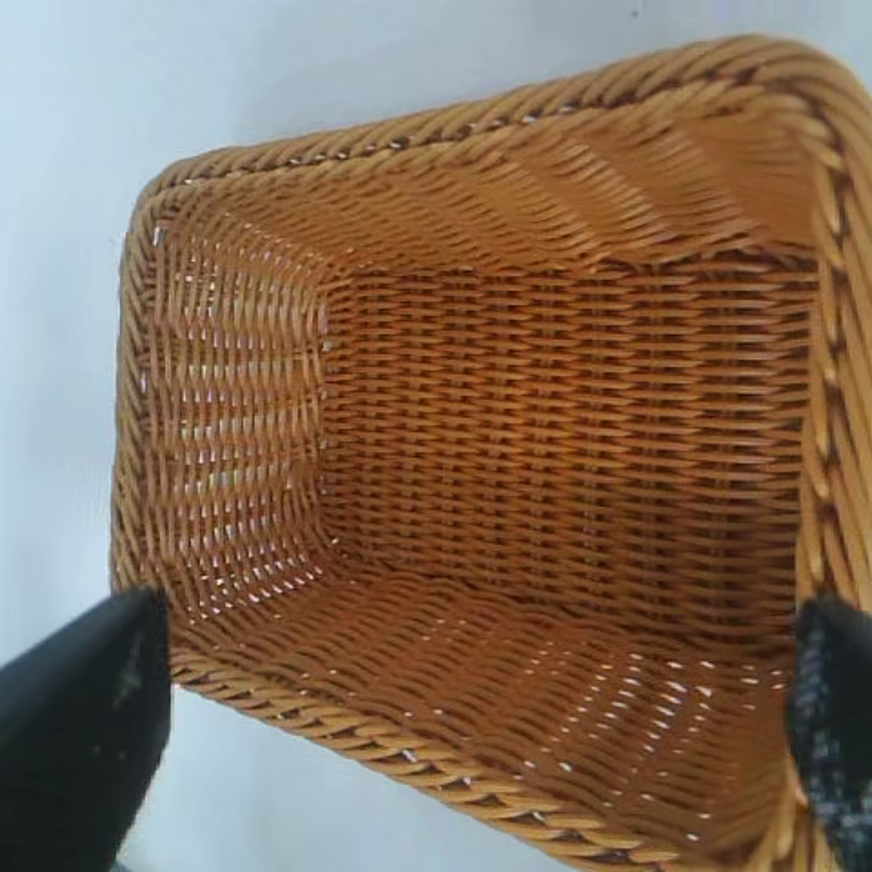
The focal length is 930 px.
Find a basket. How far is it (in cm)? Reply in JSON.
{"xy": [502, 389], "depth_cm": 33.8}
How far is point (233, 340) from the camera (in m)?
0.379
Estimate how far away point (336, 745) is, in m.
0.281
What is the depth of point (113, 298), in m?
0.499
